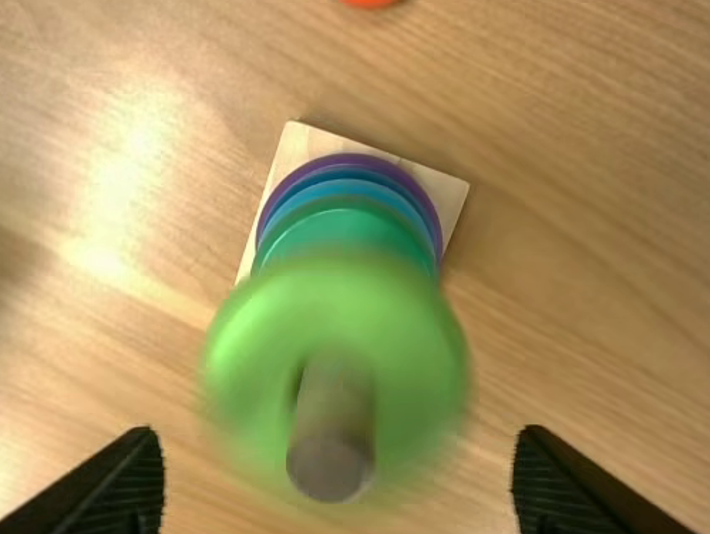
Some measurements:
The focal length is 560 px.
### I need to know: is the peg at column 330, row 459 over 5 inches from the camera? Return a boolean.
false

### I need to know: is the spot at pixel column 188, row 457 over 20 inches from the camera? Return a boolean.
false

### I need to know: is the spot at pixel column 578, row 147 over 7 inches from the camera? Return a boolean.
true

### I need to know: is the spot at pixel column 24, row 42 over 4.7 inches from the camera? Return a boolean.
true

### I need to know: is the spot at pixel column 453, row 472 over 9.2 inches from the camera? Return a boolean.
true

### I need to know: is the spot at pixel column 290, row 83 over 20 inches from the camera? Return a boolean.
false

